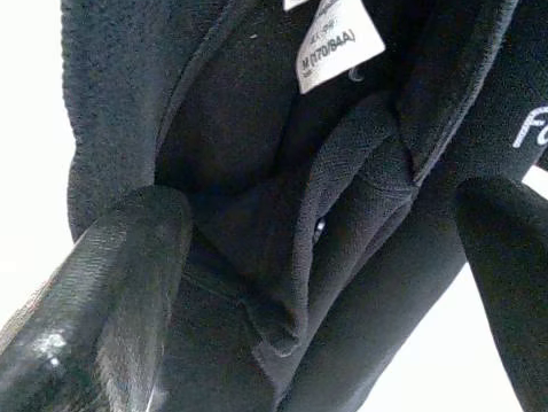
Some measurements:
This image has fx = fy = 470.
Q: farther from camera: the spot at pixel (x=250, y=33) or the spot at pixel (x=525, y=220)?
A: The spot at pixel (x=250, y=33)
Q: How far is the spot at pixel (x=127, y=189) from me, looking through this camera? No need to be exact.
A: 97 millimetres
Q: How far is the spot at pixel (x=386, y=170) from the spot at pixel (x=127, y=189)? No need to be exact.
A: 57 millimetres
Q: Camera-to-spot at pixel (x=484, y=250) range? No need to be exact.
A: 90 millimetres
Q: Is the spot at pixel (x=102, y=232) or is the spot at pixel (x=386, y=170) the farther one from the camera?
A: The spot at pixel (x=386, y=170)
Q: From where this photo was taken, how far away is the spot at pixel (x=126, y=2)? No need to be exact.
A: 72 millimetres
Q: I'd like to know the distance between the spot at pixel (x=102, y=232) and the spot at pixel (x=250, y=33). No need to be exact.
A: 59 millimetres
